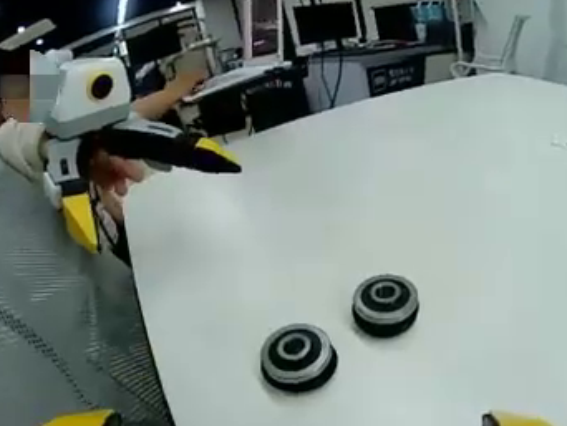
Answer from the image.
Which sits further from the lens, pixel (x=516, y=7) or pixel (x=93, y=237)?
Pixel (x=516, y=7) is the farther one.
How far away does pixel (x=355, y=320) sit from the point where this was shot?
Pixel (x=355, y=320) sits about 21.4 centimetres away.
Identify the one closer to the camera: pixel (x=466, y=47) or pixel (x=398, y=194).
That would be pixel (x=398, y=194).
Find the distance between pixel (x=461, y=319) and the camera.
Pixel (x=461, y=319) sits about 19.9 centimetres away.
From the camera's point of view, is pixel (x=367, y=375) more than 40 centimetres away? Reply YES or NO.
NO
